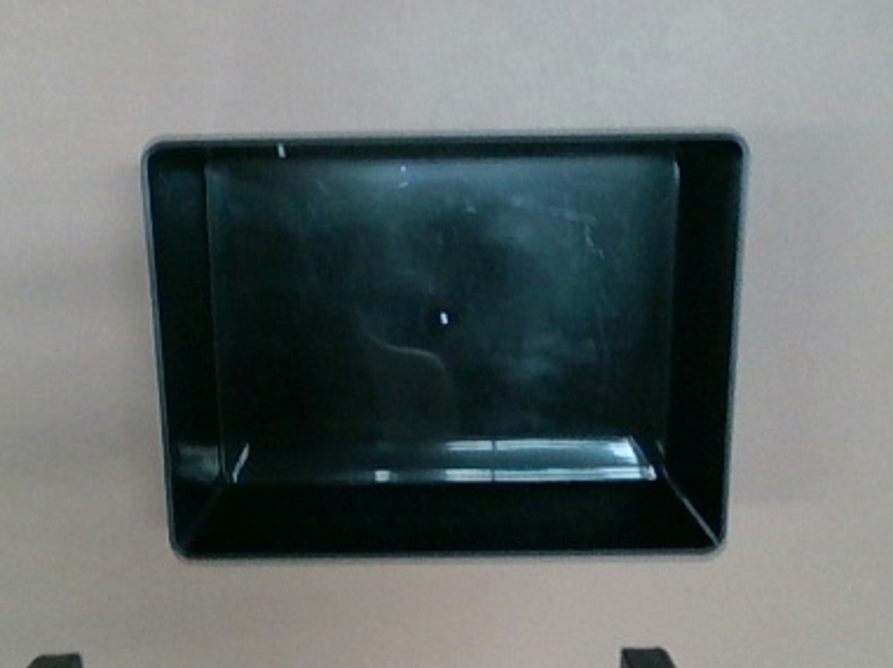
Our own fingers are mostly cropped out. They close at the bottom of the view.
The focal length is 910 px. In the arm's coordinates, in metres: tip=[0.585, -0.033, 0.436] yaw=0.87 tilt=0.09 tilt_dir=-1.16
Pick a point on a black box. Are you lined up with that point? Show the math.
Black box: pixel (444, 319)
Going straight down, the gripper lands at: (418, 292)
Offset right in the picture ≈ 0.018 m
Offset up in the picture ≈ -0.019 m
Picture right, in the arm's axes = (cos(yaw), sin(yaw)) = (cos(0.87), sin(0.87)) = (0.645, 0.764)
Picture up, in the arm's axes = (-sin(yaw), cos(yaw)) = (-0.764, 0.645)
Move = offset right × picture right + offset up × picture up = 0.018 × (0.645, 0.764) + (-0.019) × (-0.764, 0.645) = (0.026, 0.001) m
Target = tip + move = (0.585, -0.033) + (0.026, 0.001) = (0.611, -0.032) m
Distance to move = √(0.026² + 0.001²) = 0.026 m
Lined up (within 0.02 m)? 0.026 ≥ 0.02, so no
